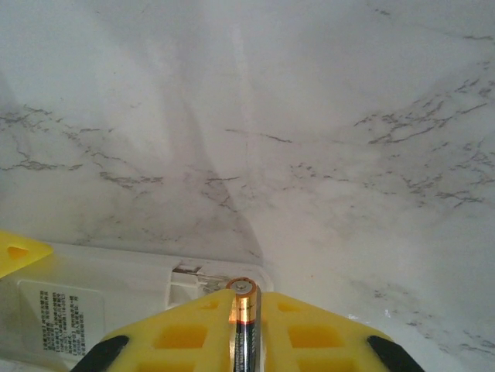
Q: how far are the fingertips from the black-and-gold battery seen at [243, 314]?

3 millimeters

